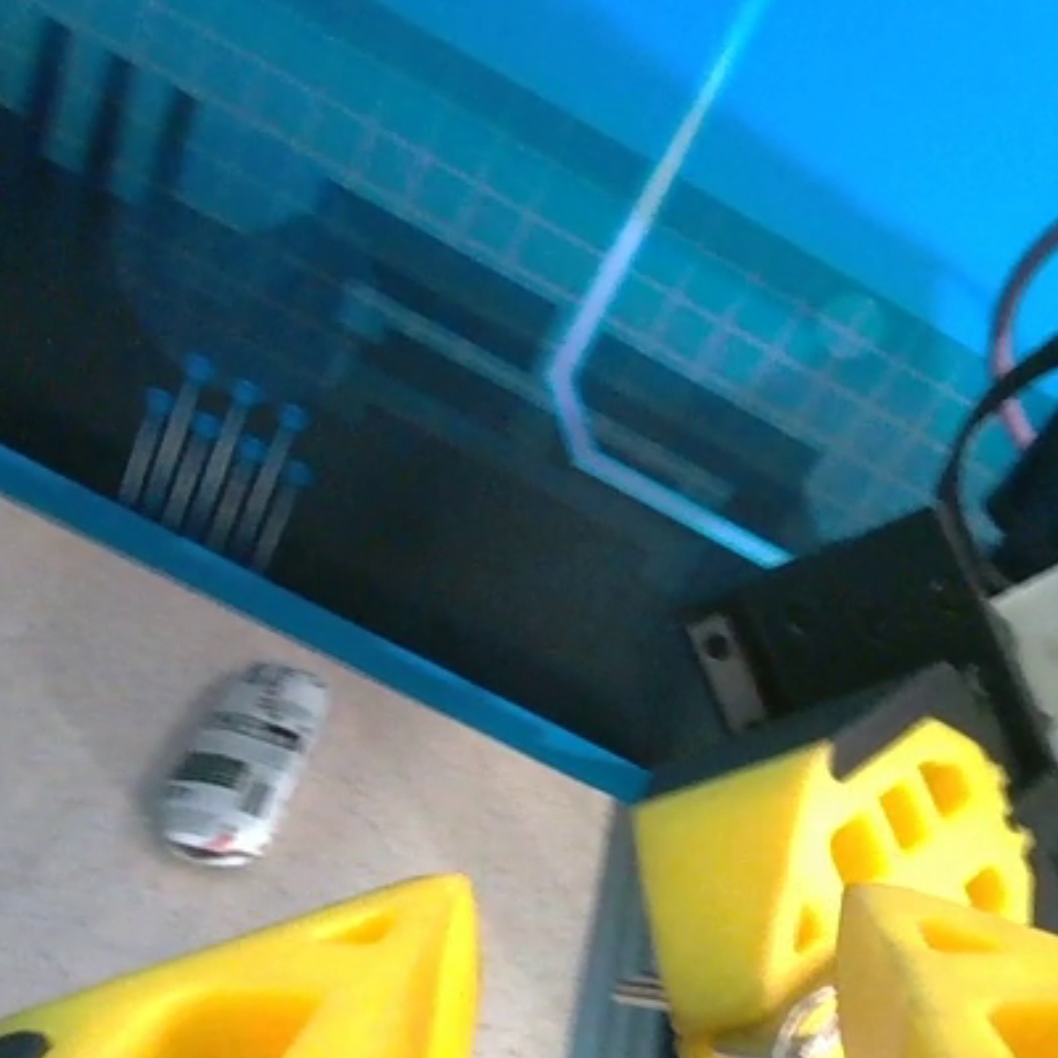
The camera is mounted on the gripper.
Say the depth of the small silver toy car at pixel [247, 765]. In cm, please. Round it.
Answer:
58 cm
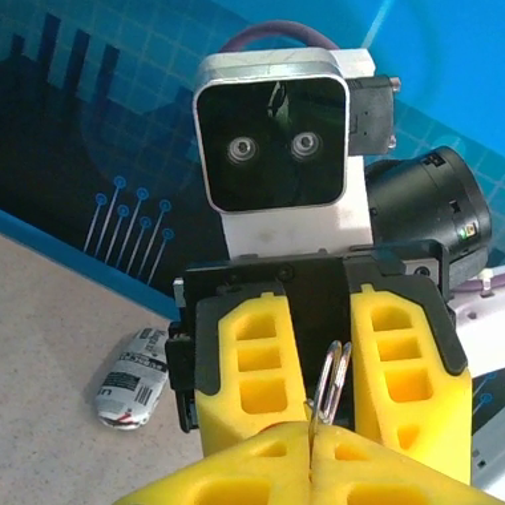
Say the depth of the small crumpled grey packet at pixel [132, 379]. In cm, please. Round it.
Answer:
57 cm
